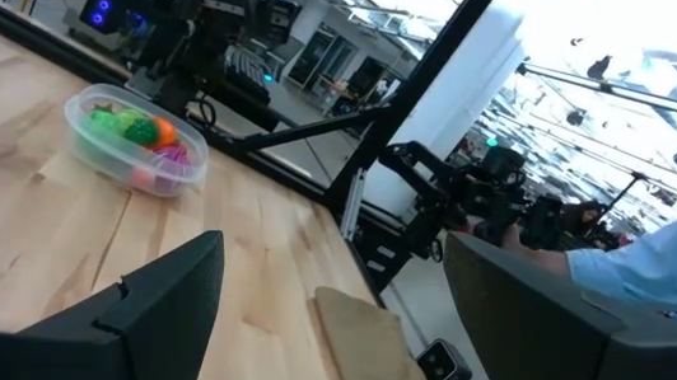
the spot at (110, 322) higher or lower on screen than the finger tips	lower
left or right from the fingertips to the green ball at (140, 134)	left
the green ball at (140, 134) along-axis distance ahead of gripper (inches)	14.9
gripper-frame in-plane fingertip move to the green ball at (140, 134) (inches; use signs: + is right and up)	-7.8, -2.5
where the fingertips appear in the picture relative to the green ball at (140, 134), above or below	below
